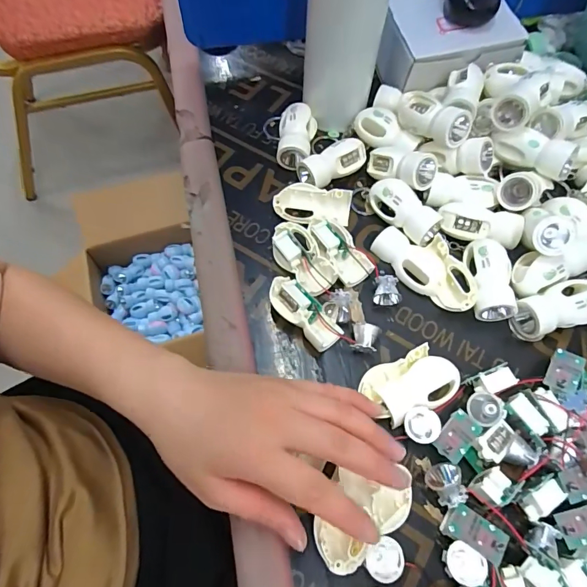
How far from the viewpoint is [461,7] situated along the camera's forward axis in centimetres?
38.4

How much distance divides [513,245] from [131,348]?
309mm

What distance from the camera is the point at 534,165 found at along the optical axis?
34.4 cm

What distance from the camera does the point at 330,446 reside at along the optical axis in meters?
0.22

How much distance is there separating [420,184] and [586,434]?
0.22m

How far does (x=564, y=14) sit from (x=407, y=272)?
41.4 centimetres

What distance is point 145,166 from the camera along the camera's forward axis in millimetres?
1387

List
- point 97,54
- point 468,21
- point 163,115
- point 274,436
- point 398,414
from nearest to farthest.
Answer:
point 274,436 < point 398,414 < point 468,21 < point 97,54 < point 163,115

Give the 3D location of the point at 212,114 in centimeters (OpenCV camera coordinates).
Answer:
(-8.3, -18.3, 42.8)

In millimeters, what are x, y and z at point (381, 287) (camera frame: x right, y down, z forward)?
(70, -5, 330)

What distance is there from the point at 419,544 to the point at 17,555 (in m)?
0.27

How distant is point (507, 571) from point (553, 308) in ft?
0.59

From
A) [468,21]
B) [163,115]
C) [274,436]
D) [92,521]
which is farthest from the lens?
[163,115]

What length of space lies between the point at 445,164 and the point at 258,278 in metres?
0.19

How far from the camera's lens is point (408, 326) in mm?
328

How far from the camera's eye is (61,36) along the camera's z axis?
894 mm

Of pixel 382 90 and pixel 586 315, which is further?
pixel 382 90

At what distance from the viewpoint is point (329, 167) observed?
0.36 m

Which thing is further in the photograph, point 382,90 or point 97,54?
point 97,54

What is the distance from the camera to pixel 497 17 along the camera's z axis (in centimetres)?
38.2

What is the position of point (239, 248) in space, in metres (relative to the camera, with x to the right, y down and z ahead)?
(-0.046, -0.038, 0.357)

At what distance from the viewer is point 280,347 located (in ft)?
1.05
